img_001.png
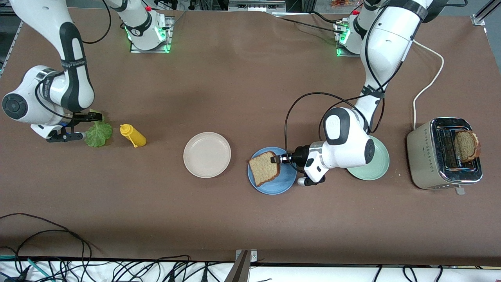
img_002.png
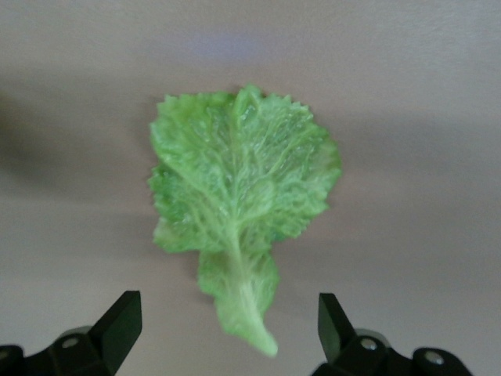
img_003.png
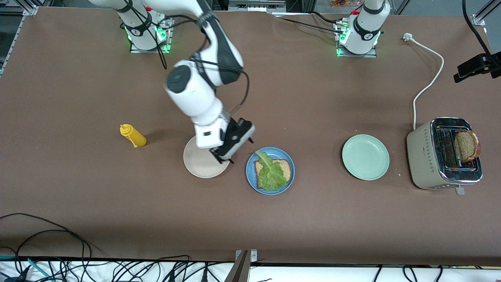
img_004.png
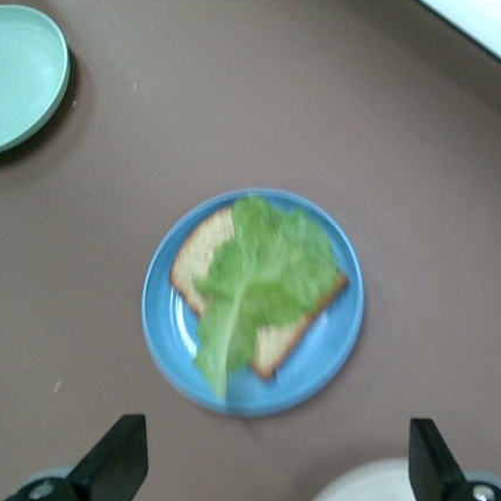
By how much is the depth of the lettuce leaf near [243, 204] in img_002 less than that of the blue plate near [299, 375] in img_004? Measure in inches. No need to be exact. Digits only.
8

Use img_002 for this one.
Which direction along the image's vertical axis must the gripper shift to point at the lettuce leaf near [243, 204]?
up

